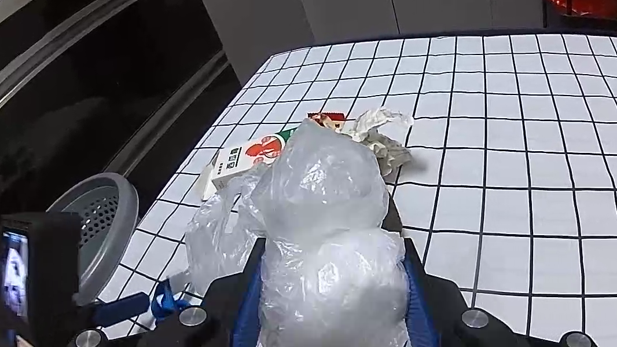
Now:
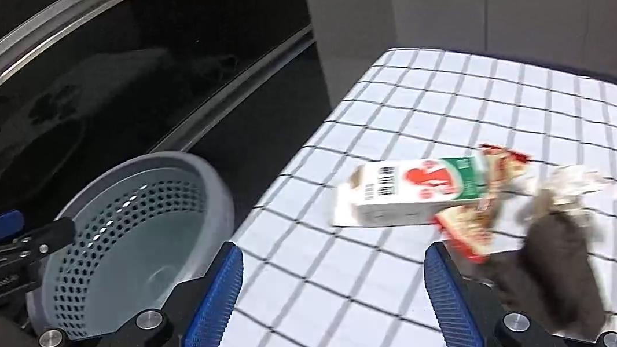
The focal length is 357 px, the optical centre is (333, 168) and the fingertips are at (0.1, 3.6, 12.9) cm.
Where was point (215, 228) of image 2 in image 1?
[122, 221]
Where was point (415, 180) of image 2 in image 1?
[254, 152]
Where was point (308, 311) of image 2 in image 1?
[180, 263]
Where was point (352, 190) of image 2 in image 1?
[212, 171]
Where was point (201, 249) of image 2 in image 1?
[112, 233]
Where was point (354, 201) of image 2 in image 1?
[213, 178]
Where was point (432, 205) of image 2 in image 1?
[261, 168]
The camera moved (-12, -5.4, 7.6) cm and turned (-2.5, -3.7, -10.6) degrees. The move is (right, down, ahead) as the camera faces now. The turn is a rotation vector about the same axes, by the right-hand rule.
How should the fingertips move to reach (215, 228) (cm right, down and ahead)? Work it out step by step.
In image 1: (122, 221)
Lens distortion: too large to triangulate
Estimated depth ≈ 29.2 cm
Right of the camera ≈ -10.1 cm
Down from the camera ≈ 5.2 cm
Offset = (right, down, depth) − fingertips = (-10.1, 5.2, 29.2) − (0.1, 3.6, 12.9) = (-10.2, 1.6, 16.3) cm
Between the fingers? no
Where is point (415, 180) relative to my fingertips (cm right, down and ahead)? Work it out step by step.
In image 1: (254, 152)
Lens distortion: small
Without the rotation = (254, 152) rotated by (2.5, 3.7, 10.6) degrees = (283, 125)
Disparity in x = 283 − 415 = -132 px
Pixels from centre = 283 − 333 = -50 px
Depth = (focal length × move right − pixels from centre × move ahead) ÷ disparity = (357 × (-12) − (-50) × 7.6) ÷ (-132) = (-4284 − (-380)) ÷ (-132) = -3904 ÷ (-132) = 29.6 cm
Right of the camera ≈ 7.0 cm
Down from the camera ≈ 1.0 cm
Offset = (right, down, depth) − fingertips = (7.0, 1.0, 29.6) − (0.1, 3.6, 12.9) = (6.9, -2.6, 16.7) cm
Between the fingers? no
